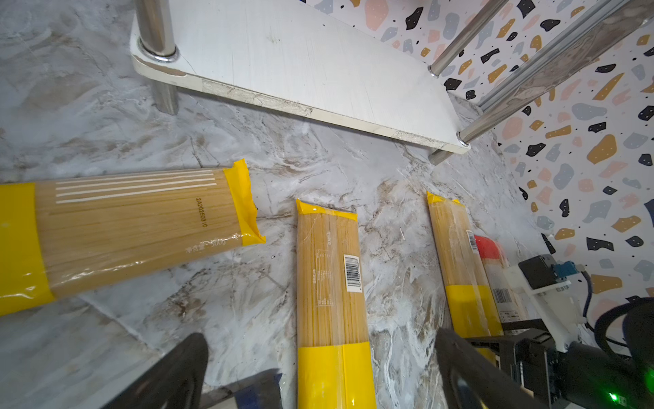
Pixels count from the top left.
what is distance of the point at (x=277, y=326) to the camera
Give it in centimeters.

approx. 22.7 cm

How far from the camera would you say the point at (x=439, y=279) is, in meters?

approx. 0.355 m

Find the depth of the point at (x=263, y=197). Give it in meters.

approx. 0.270 m

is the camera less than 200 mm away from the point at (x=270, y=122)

nope

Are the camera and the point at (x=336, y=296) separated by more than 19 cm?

yep

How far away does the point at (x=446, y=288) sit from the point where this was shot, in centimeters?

approx. 34.7 cm

